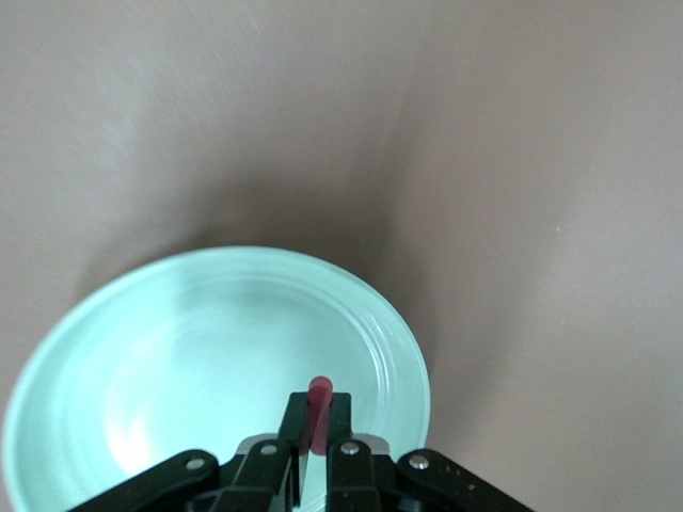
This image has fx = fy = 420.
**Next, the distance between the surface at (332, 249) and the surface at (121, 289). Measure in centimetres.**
9.9 centimetres

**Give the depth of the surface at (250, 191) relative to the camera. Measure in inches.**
7.8 inches

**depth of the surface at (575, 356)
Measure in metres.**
0.275 metres

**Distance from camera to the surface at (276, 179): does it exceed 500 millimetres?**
no

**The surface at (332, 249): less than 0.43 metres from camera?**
yes

